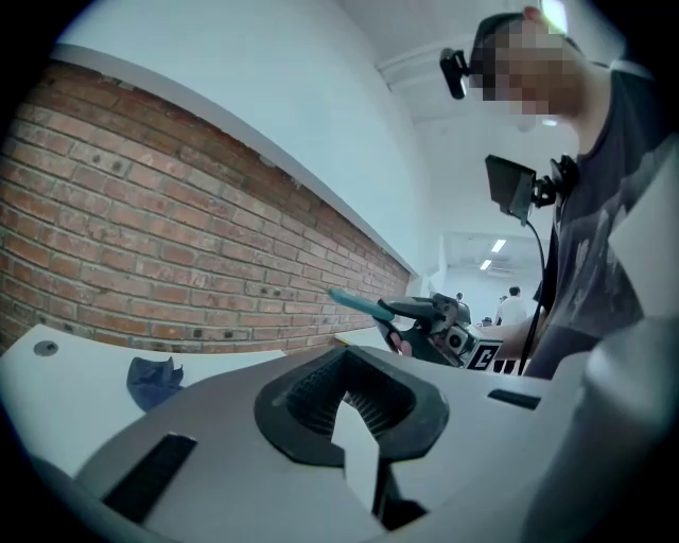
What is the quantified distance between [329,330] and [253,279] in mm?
549

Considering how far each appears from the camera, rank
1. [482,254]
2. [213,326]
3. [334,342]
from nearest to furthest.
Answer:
1. [213,326]
2. [334,342]
3. [482,254]

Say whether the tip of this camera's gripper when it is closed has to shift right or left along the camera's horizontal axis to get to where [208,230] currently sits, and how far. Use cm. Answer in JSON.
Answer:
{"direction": "left", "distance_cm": 42.1}

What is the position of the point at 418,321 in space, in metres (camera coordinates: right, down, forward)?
(0.119, 0.083, 0.231)

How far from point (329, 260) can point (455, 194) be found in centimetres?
231.4

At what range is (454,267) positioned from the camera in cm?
551.8

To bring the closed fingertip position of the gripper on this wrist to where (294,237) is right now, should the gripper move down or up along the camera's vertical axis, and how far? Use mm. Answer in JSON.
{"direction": "up", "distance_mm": 190}

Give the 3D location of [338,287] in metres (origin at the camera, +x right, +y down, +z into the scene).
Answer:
(-0.023, 0.110, 0.933)

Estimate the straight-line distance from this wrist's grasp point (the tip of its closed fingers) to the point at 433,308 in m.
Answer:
0.17

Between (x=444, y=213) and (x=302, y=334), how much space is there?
7.777 ft

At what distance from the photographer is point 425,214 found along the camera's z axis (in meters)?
1.93

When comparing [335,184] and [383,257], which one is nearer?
[335,184]

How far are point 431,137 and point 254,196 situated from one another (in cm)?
227.8

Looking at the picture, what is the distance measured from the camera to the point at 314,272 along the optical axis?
77.3 centimetres

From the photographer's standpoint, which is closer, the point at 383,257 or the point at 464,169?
the point at 383,257

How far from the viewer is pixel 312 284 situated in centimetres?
76.8

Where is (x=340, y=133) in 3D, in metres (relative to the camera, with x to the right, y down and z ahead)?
(-0.013, -0.606, 0.586)

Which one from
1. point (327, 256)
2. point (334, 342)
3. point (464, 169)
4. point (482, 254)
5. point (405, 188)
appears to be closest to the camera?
point (327, 256)

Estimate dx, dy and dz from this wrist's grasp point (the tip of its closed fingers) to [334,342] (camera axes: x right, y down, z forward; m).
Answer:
(-0.059, 0.408, 0.849)

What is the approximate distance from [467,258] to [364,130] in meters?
5.99

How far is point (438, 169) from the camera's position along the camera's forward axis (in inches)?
79.64

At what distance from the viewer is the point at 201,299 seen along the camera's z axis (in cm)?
40.1

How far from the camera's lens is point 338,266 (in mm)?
912

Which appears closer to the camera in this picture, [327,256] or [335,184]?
[335,184]

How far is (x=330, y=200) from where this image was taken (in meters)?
0.70

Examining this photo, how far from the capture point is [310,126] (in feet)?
1.54

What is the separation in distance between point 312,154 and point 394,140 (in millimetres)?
932
